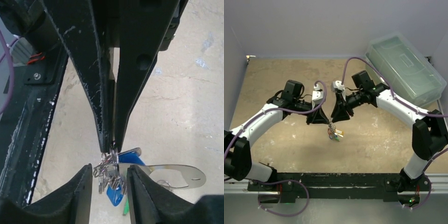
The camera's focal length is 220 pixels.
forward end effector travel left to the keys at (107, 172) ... 6 mm
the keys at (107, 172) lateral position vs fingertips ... 3 mm to the left
